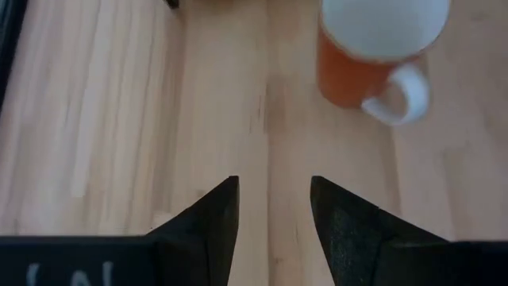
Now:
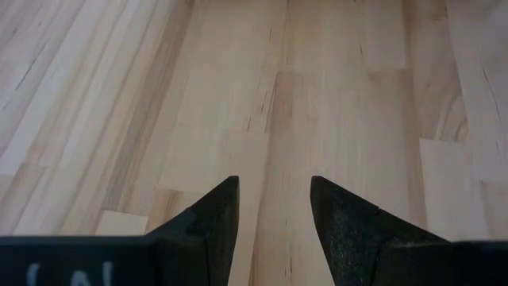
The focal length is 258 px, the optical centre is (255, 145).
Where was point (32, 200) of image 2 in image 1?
[101, 210]
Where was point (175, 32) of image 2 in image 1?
[176, 53]
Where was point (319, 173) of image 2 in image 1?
[311, 160]
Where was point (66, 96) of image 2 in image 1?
[103, 125]
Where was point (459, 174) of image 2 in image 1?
[425, 145]
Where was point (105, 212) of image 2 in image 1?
[155, 212]
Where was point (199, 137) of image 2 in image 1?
[213, 144]
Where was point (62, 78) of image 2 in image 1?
[95, 110]
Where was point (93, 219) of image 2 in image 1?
[148, 221]
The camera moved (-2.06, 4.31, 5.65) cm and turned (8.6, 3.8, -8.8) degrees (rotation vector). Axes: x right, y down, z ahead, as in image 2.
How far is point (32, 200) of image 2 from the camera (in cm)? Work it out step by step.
Match in image 1: (101, 210)
Lens distortion: small
Corrected for the turn = (101, 210) rotated by (-8.6, -3.8, 8.8) degrees = (57, 228)
Shift in y = 228 − 200 = 28 px
Pixels from centre = 228 − 145 = 83 px
Depth = (focal length × move down − pixels from centre × move ahead) ÷ shift = (258 × 4.31 − 83 × 5.65) ÷ 28 = (1111.98 − 468.95) ÷ 28 = 643.03 ÷ 28 = 23.0 cm
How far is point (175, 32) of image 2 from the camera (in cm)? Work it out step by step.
Match in image 1: (176, 53)
Lens distortion: small
Corrected for the turn = (176, 53) rotated by (-8.6, -3.8, 8.8) degrees = (173, 81)
Shift in y = 81 − 32 = 49 px
Pixels from centre = 81 − 145 = -64 px
Depth = (focal length × move down − pixels from centre × move ahead) ÷ shift = (258 × 4.31 − (-64) × 5.65) ÷ 49 = (1111.98 − (-361.6)) ÷ 49 = 1473.58 ÷ 49 = 30.1 cm
